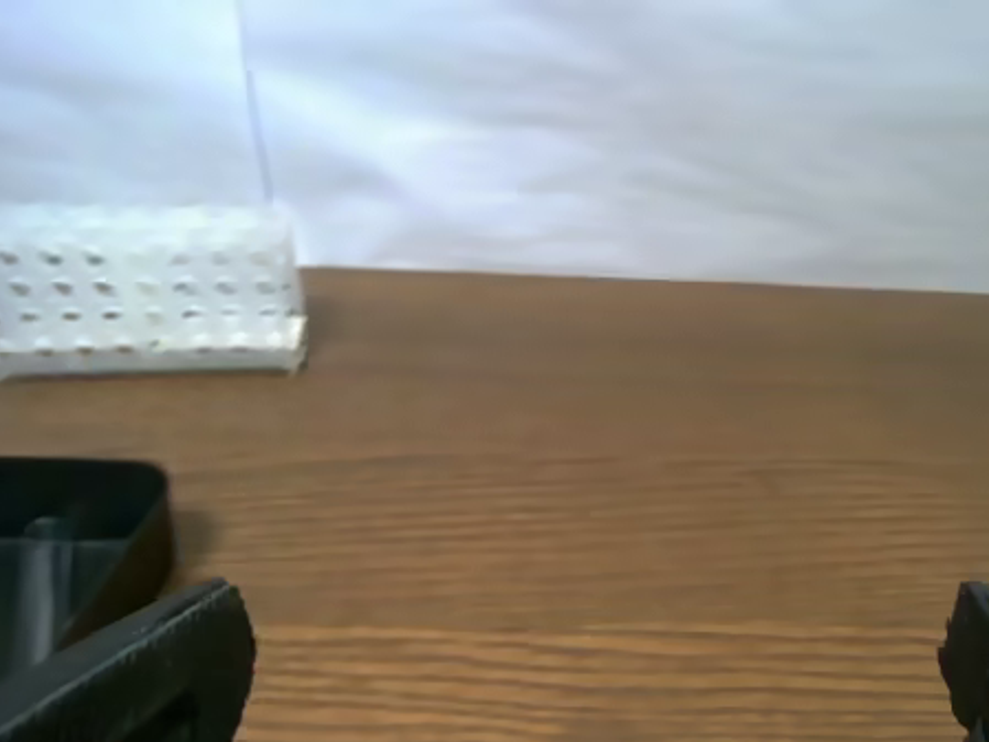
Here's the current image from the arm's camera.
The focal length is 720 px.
Q1. How far should the end effector advance along its axis to be level with the black tray at pixel (34, 538)?
A1. ~5.8 inches

Q2. How much left-right adjustment before the fingers are lined up with the black tray at pixel (34, 538)?
A2. left by 10.3 inches

